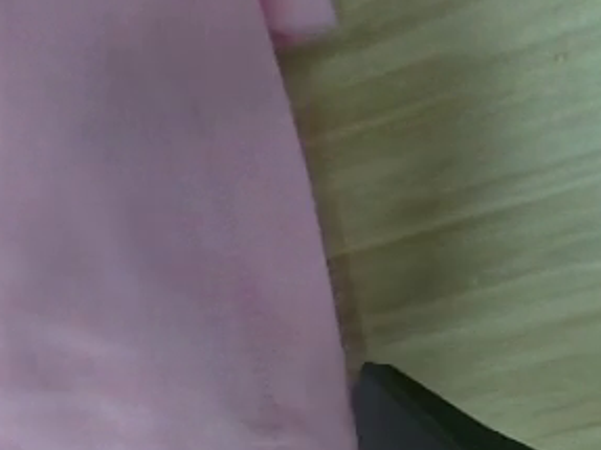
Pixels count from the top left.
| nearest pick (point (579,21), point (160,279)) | point (579,21) |
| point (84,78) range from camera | 14.5 cm |
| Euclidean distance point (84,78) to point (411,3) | 5.7 cm |
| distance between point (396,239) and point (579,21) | 4.5 cm |
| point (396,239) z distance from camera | 15.0 cm |
